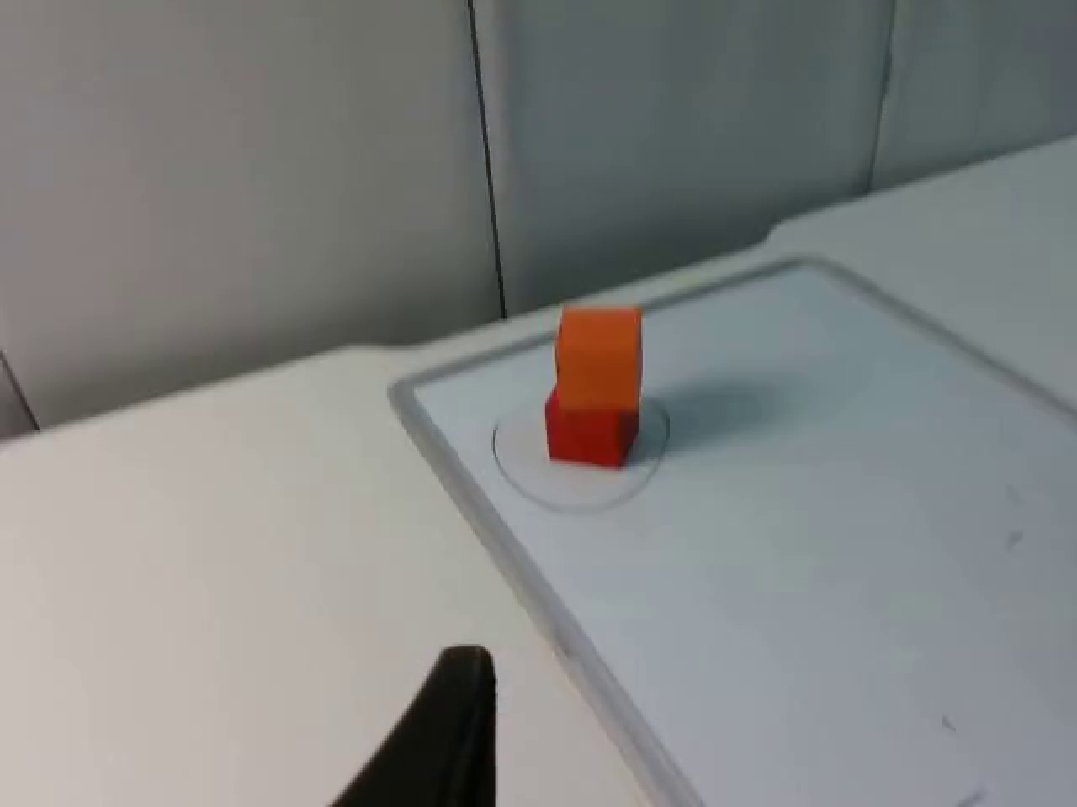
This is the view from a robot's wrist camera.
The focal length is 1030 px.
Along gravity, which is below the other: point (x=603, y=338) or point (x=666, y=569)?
Point (x=666, y=569).
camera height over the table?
42.9 centimetres.
